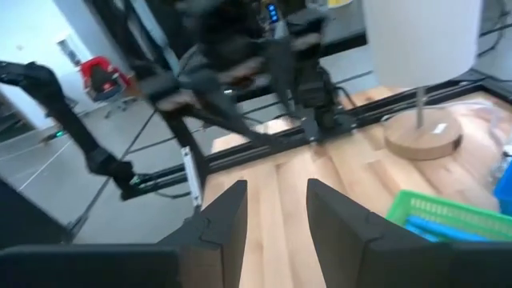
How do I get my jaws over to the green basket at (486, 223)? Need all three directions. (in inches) The fingertips need to go 12.0 inches to the right, 6.5 inches down and 7.6 inches forward.
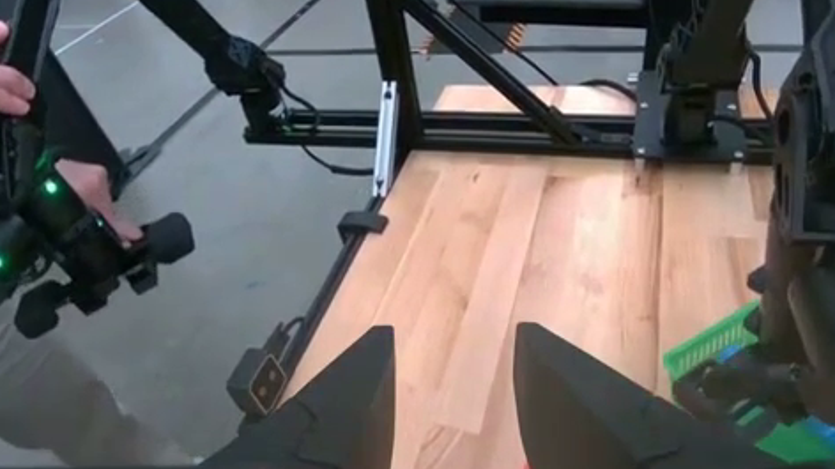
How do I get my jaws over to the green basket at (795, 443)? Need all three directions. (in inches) The fingertips need to go 10.8 inches to the right, 8.7 inches down and 9.5 inches forward.
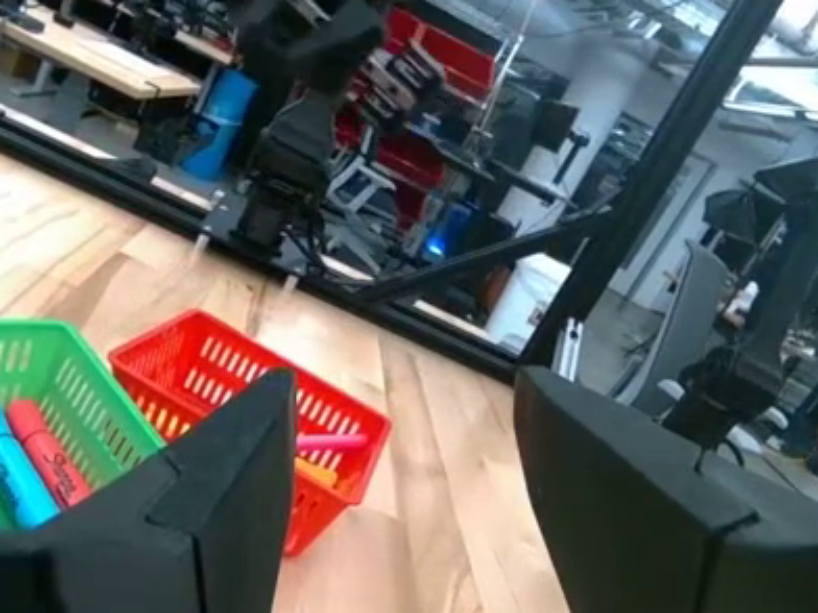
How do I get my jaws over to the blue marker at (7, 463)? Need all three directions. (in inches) The fingertips need to go 6.5 inches to the left, 4.9 inches down and 6.3 inches forward.
